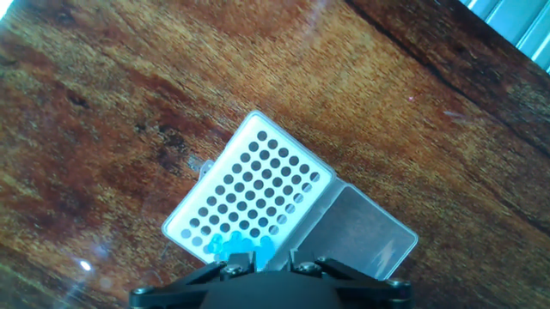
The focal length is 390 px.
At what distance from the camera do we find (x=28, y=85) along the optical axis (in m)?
0.331

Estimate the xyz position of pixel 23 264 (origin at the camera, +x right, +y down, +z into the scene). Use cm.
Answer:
(-22.5, 10.1, 34.4)

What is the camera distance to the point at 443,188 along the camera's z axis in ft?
1.216

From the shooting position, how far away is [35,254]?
34.4 cm

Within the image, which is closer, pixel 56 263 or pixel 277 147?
pixel 277 147

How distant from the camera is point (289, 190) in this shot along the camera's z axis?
301mm

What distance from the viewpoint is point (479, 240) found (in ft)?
1.242

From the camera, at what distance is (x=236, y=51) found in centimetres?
34.3

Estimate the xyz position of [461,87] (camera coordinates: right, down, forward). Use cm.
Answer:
(17.1, -5.9, 36.3)

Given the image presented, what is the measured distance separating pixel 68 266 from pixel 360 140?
287 millimetres

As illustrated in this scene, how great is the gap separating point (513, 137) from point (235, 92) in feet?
0.874

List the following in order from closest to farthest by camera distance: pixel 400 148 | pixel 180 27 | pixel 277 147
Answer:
1. pixel 277 147
2. pixel 180 27
3. pixel 400 148

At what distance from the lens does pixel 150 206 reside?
0.349m

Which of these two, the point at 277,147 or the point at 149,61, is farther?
the point at 149,61

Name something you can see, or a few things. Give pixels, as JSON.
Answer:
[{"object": "clear lid", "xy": [365, 233]}]

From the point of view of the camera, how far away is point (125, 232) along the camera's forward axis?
0.349 metres

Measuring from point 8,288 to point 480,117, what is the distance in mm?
459

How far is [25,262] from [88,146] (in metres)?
0.118
